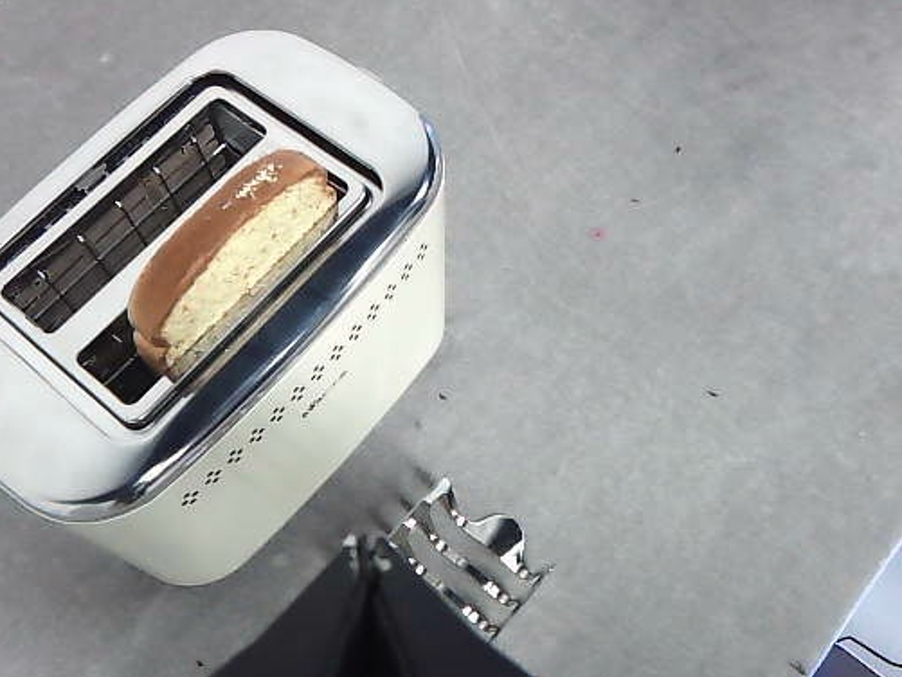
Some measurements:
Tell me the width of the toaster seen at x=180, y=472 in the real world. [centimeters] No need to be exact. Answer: 25 cm.
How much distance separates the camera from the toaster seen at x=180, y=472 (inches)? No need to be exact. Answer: 13 in.
